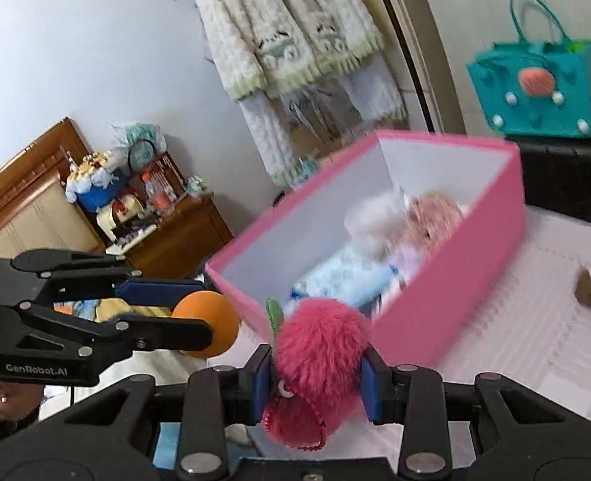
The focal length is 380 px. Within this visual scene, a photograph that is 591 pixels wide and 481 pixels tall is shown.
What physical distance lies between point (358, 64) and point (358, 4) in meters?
0.218

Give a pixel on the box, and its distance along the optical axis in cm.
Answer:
(469, 280), 31.1 cm

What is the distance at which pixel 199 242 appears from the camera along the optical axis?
141.1cm

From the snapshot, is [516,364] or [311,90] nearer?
[516,364]

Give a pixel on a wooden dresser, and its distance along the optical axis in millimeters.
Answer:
[182, 237], 1377 millimeters

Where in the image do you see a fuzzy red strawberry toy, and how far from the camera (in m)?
[316,362], 0.123 m

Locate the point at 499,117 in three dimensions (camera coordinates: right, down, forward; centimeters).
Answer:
(50.2, -31.5, 81.0)

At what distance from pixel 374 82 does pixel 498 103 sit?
1.998 feet

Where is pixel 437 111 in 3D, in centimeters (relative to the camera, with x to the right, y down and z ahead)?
(52.1, -48.7, 128.4)

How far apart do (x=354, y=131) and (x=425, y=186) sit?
36.93 inches

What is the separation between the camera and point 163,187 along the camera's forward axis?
1.408 m

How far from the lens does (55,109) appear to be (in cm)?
130.2

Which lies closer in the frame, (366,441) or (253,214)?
(366,441)

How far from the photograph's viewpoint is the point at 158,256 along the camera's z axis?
4.433ft

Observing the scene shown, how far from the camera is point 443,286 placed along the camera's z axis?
0.283 meters

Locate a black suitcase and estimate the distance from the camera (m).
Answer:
(576, 173), 0.690 m

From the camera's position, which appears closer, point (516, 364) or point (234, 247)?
point (516, 364)

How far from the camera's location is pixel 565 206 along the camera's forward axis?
0.759 metres

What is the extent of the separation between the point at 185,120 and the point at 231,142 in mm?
251

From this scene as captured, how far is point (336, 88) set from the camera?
4.842 ft

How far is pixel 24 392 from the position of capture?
0.577 feet
